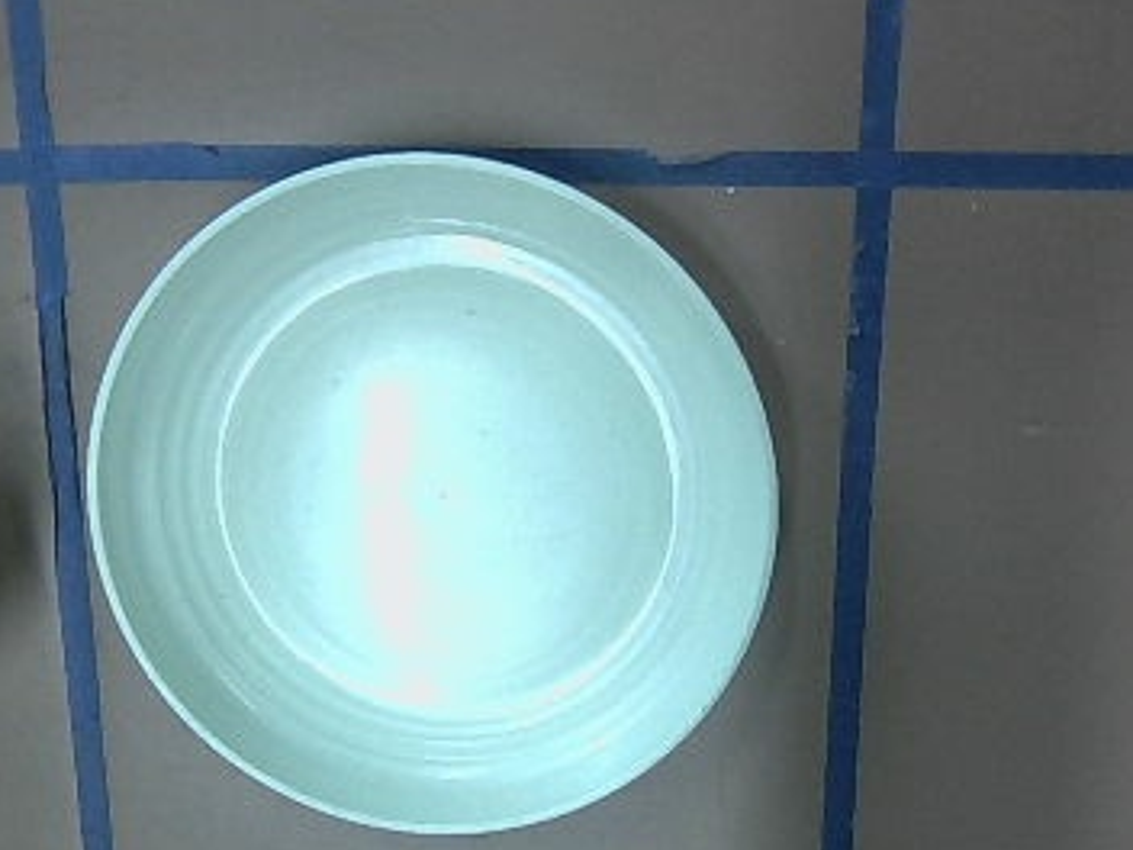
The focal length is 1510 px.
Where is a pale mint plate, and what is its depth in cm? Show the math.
Pixel: (429, 494)
Edge pixels: (88, 451), (778, 538)
Size in pixels = √((778 - 88)² + (538 - 451)²) = 695 px
Physical size ≈ 19.7 cm
Depth = focal length · physical size / size in pixels = 1510 · 19.7 / 695 = 42.8 cm
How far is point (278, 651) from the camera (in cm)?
45.6
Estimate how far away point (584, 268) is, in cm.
42.0
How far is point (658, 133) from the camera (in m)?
0.421
